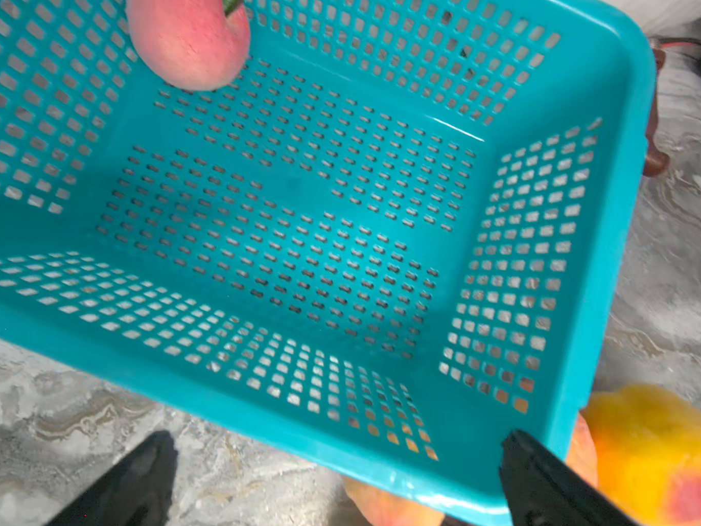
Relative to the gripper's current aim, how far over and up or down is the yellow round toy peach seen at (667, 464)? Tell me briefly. 19.4 centimetres to the right and 10.7 centimetres down.
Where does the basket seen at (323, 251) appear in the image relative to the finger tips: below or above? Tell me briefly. In the image, the basket seen at (323, 251) is above the finger tips.
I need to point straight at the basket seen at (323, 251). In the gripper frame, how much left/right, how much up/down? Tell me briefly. It's 1.4 centimetres to the left and 2.7 centimetres down.
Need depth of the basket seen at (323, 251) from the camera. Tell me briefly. The depth is 26.3 centimetres.
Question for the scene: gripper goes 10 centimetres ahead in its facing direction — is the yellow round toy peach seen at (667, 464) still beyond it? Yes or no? no
